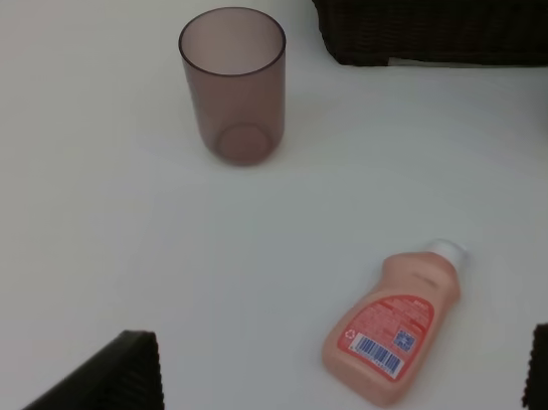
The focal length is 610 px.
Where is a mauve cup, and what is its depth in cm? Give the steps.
Location: (231, 46)
Edge pixels: (232, 7), (232, 163)
Size in the image = 163 − 7 = 156 px
Real size ≈ 11.1 cm
Distance from the camera = focal length × real size / size in the image = 610 × 11.1 / 156 = 43.4 cm
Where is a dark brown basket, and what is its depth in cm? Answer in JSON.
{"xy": [526, 9], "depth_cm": 47.4}
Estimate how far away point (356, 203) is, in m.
0.45
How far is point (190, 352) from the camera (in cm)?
37.9
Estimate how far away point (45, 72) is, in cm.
50.9
